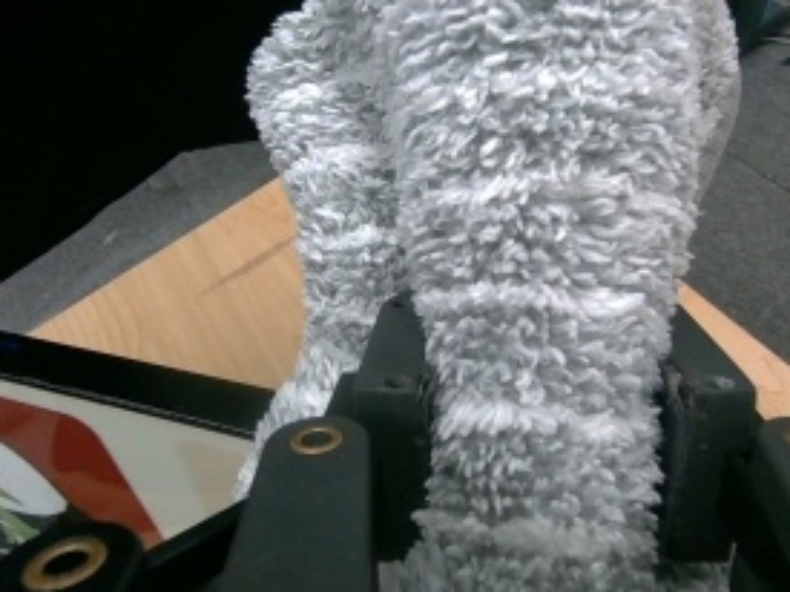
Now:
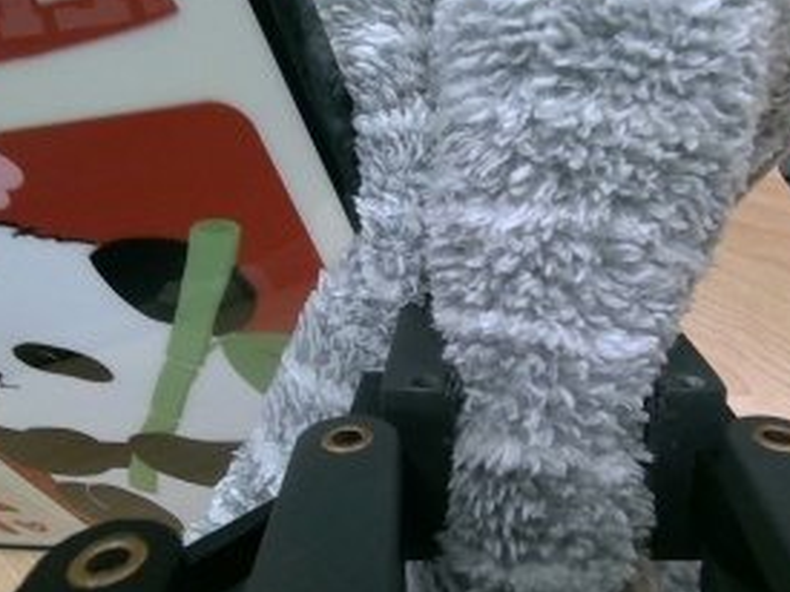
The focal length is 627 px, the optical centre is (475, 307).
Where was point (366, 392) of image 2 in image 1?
on the gripper
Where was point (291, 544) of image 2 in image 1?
on the gripper
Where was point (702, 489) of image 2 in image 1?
on the gripper
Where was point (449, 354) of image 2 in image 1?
moved
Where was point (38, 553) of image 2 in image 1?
out of view
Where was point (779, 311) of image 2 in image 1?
out of view
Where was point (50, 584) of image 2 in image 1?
on the gripper
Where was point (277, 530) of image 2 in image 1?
on the gripper
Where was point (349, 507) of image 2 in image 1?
on the gripper
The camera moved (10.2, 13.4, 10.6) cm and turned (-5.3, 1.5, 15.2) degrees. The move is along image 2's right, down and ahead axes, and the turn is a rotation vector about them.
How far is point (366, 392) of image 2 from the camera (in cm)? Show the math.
Match in image 1: it moves with the camera, so can't triangulate
Estimated depth ≈ 8.6 cm
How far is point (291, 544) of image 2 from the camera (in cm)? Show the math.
Match in image 1: it moves with the camera, so can't triangulate
Estimated depth ≈ 5.6 cm
